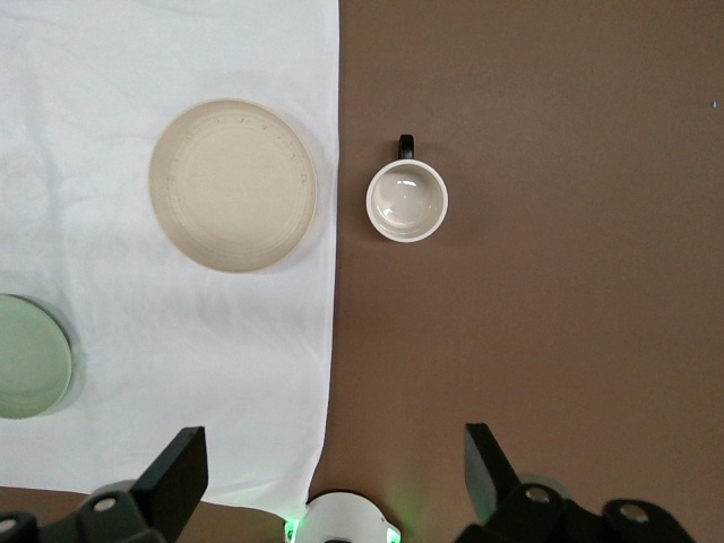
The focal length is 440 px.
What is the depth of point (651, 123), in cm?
55.6
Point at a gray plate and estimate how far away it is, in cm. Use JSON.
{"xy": [232, 184], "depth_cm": 59.3}
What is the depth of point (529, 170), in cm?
57.6
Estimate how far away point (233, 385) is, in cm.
66.1
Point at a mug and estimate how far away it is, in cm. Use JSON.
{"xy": [407, 200], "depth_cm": 58.5}
